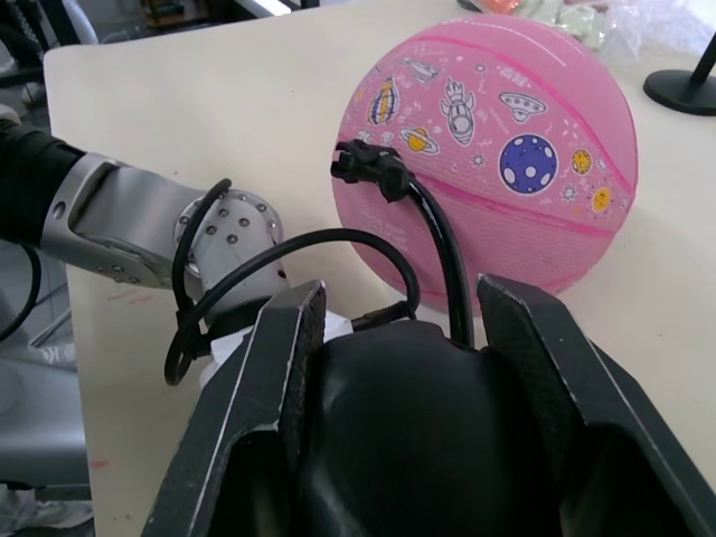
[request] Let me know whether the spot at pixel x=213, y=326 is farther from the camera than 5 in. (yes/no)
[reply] Yes
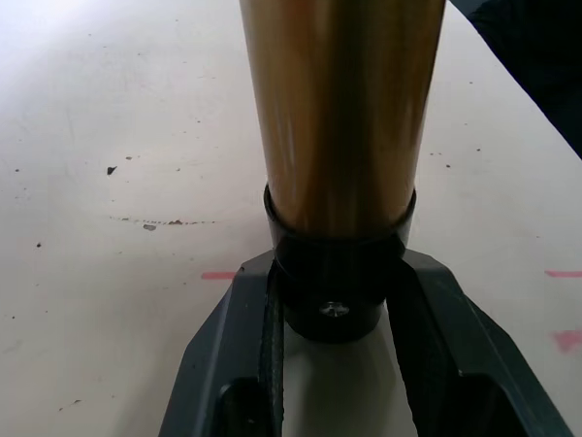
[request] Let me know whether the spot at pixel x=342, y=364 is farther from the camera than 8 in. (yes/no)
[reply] No
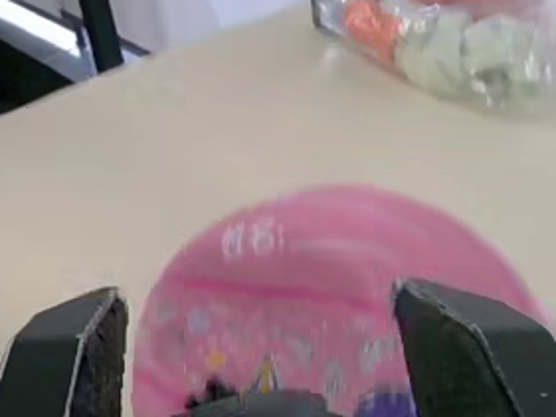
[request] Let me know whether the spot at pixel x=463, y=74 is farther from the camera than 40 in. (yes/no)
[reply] No
